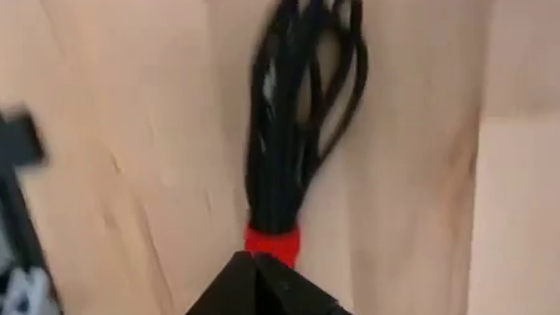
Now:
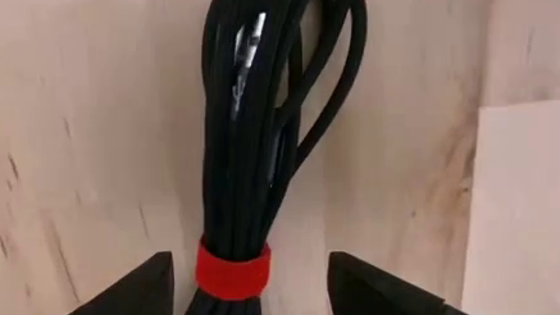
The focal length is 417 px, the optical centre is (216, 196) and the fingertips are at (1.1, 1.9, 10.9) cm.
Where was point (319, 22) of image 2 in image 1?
[337, 52]
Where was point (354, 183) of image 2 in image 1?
[371, 176]
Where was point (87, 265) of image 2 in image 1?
[165, 232]
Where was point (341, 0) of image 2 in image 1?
[351, 38]
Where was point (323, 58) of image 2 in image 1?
[338, 87]
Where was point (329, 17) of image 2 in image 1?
[345, 47]
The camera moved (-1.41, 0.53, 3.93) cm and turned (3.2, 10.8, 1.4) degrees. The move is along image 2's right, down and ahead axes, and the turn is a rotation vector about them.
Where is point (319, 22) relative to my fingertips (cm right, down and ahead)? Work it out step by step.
In image 1: (337, 52)
Lens distortion: small
Corrected for the turn = (337, 52) rotated by (-3.2, -10.8, -1.4) degrees = (251, 80)
Shift in x = 251 − 319 = -68 px
Pixels from centre = 251 − 216 = 35 px
Depth = (focal length × move right − pixels from centre × move ahead) / shift = (417 × (-1.41) − 35 × 3.93) / (-68) = (-587.97 − 137.55) / (-68) = -725.52 / (-68) = 10.7 cm
Right of the camera = (x − centre x) × depth / focal length = (319 − 216) × 10.7 / 417 = 2.6 cm
Down from the camera = (y − centre y) × depth / focal length = (22 − 196) × 10.7 / 417 = -4.5 cm
Offset = (right, down, depth) − fingertips = (2.6, -4.5, 10.7) − (1.1, 1.9, 10.9) = (1.5, -6.4, -0.2) cm
Is that point where the fingertips would close? no
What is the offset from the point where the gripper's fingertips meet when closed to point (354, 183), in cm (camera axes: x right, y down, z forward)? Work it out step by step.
In image 1: (371, 176)
Lens distortion: small
Corrected for the turn = (371, 176) rotated by (-3.2, -10.8, -1.4) degrees = (286, 197)
Shift in x = 286 − 354 = -68 px
Pixels from centre = 286 − 216 = 70 px
Depth = (focal length × move right − pixels from centre × move ahead) / shift = (417 × (-1.41) − 70 × 3.93) / (-68) = (-587.97 − 275.1) / (-68) = -863.07 / (-68) = 12.7 cm
Right of the camera = (x − centre x) × depth / focal length = (354 − 216) × 12.7 / 417 = 4.2 cm
Down from the camera = (y − centre y) × depth / focal length = (183 − 196) × 12.7 / 417 = -0.4 cm
Offset = (right, down, depth) − fingertips = (4.2, -0.4, 12.7) − (1.1, 1.9, 10.9) = (3.1, -2.3, 1.8) cm
Is that point where the fingertips would close? no
